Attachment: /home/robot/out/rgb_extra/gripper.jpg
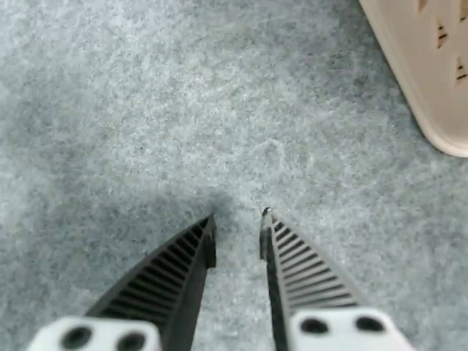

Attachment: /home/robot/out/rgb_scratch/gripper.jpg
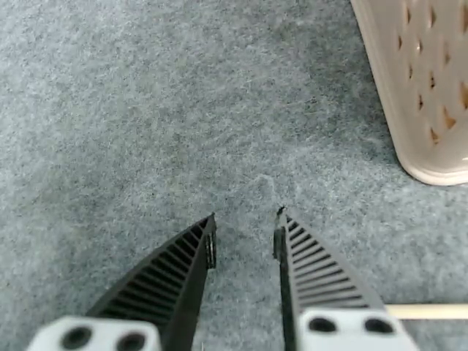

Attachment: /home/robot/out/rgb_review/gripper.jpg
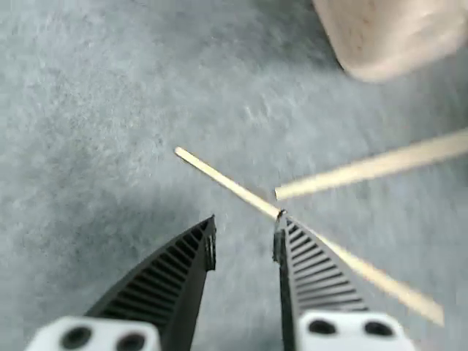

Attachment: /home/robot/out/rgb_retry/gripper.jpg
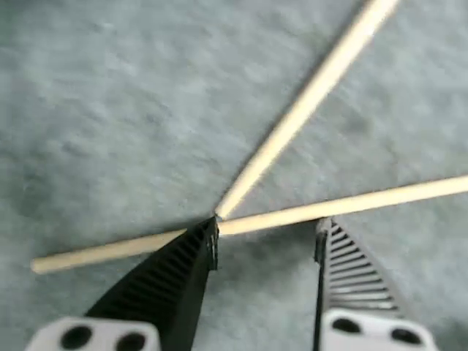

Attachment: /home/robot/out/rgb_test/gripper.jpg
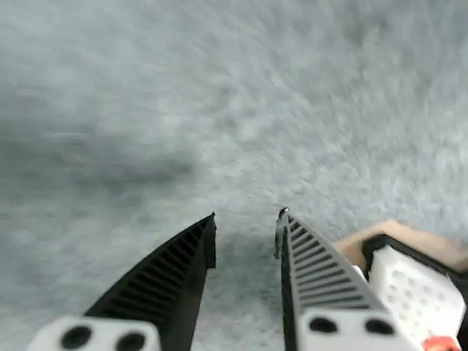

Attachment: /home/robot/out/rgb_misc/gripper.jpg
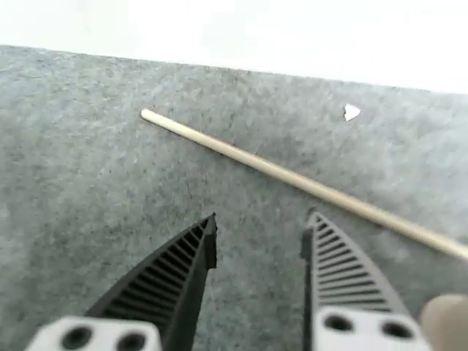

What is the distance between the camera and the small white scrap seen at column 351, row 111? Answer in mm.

205 millimetres, roughly.

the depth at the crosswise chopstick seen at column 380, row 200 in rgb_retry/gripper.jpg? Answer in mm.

That's 135 millimetres.

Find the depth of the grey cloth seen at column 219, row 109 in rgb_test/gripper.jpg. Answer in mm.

It's 159 millimetres away.

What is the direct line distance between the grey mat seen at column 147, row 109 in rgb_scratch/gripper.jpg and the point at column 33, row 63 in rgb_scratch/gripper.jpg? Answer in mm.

Just about 107 millimetres.

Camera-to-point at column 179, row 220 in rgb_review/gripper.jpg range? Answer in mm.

230 millimetres.

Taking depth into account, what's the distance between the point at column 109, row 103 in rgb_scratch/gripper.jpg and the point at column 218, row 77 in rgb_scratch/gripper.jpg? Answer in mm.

Straight line: 73 millimetres.

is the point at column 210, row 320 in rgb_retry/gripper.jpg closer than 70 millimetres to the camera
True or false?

false

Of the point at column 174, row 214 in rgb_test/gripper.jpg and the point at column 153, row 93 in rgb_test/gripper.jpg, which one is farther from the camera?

The point at column 174, row 214 in rgb_test/gripper.jpg, I'd say.

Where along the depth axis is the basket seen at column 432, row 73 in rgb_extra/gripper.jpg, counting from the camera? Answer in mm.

The basket seen at column 432, row 73 in rgb_extra/gripper.jpg sits about 134 millimetres away.

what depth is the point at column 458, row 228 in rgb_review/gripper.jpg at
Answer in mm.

Its depth is about 184 millimetres.

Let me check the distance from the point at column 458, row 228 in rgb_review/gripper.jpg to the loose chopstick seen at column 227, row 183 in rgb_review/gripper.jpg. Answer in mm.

I get 135 millimetres.

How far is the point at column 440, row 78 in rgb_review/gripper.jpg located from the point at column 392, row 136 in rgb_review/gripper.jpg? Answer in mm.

Just about 41 millimetres.

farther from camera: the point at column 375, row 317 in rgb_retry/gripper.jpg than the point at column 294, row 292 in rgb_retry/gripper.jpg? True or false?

false

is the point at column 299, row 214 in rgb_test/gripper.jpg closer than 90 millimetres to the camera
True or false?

false

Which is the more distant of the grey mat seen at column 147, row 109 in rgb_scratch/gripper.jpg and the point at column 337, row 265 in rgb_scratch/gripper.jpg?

It would be the grey mat seen at column 147, row 109 in rgb_scratch/gripper.jpg.

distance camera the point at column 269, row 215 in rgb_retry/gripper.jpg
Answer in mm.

Roughly 139 millimetres.

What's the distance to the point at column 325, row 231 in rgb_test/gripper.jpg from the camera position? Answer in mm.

I'd say 191 millimetres.

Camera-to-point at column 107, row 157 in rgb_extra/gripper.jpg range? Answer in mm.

162 millimetres, roughly.

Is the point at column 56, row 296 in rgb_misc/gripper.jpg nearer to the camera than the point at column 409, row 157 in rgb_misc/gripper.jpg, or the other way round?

the point at column 56, row 296 in rgb_misc/gripper.jpg

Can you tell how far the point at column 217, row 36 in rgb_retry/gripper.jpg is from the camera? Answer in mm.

Approximately 116 millimetres.

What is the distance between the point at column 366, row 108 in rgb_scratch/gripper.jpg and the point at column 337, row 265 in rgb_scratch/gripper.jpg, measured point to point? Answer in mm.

About 105 millimetres.

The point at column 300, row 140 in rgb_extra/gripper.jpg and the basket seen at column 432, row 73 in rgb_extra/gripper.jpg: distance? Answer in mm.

About 58 millimetres.

